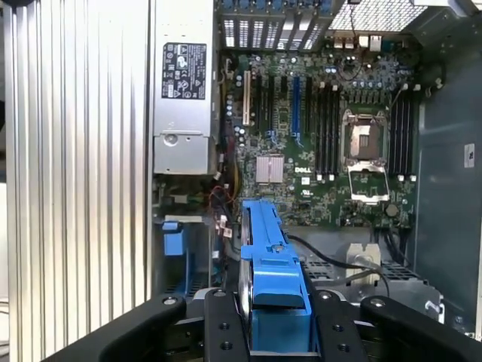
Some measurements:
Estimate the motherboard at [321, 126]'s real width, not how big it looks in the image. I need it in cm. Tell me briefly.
About 30.6 cm, judging by the image.

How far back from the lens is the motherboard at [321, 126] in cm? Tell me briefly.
48.2 cm or so.

